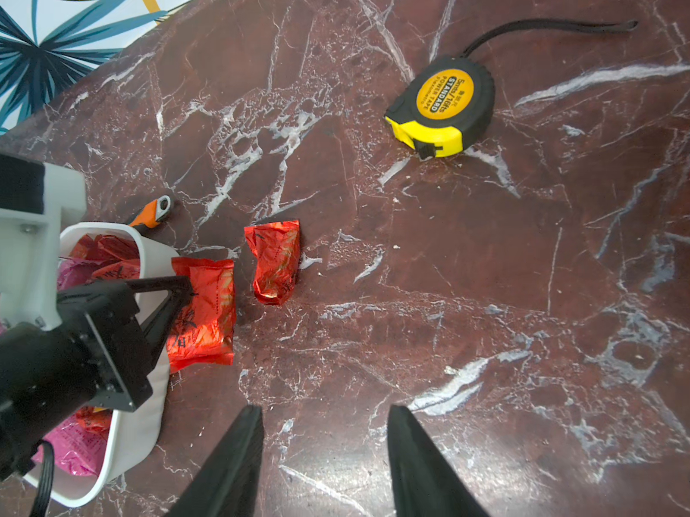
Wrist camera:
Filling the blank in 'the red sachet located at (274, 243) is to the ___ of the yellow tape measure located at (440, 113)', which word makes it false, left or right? right
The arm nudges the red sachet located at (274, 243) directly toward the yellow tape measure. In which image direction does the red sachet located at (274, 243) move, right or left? right
